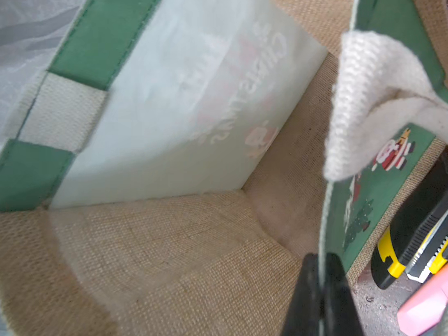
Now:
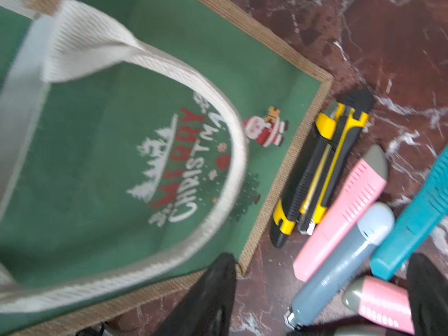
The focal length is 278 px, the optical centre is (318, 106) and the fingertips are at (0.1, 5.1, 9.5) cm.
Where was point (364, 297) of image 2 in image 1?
out of view
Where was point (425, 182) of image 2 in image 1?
out of view
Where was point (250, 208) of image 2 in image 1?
[358, 236]
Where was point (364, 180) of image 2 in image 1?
out of view
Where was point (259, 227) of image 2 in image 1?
[364, 256]
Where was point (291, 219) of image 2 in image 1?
[403, 262]
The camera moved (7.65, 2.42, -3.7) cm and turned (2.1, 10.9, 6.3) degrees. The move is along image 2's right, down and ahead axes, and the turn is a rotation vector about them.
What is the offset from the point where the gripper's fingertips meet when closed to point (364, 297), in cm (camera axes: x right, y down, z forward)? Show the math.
Same point in image 1: out of view, so can't triangulate
Depth by eye ≈ 26.5 cm
Right of the camera ≈ 4.4 cm
Down from the camera ≈ 16.9 cm
Offset = (right, down, depth) - fingertips = (4.4, 16.9, 26.5) - (0.1, 5.1, 9.5) = (4.3, 11.8, 17.0) cm
Would closing now pinch that exact spot? no
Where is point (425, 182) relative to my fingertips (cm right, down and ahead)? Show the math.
Same point in image 1: out of view, so can't triangulate
Depth by eye ≈ 26.1 cm
Right of the camera ≈ 10.1 cm
Down from the camera ≈ 6.7 cm
Offset = (right, down, depth) - fingertips = (10.1, 6.7, 26.1) - (0.1, 5.1, 9.5) = (10.0, 1.6, 16.6) cm
Would closing now pinch that exact spot? no
